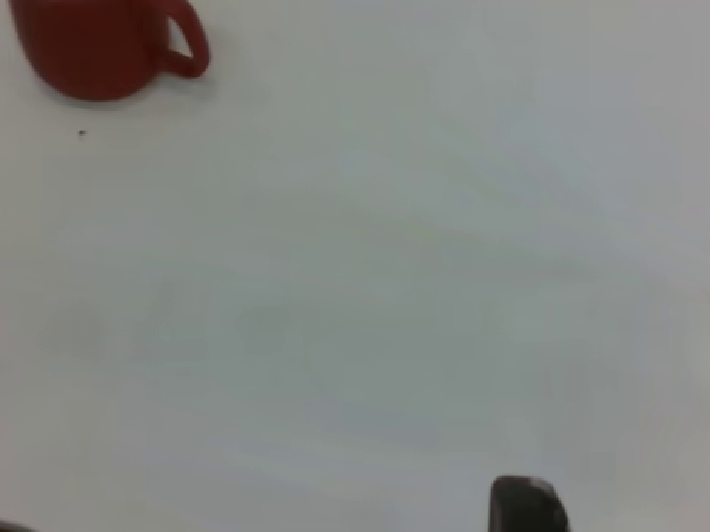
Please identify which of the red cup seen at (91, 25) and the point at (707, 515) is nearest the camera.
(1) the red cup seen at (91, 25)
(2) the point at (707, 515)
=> 2
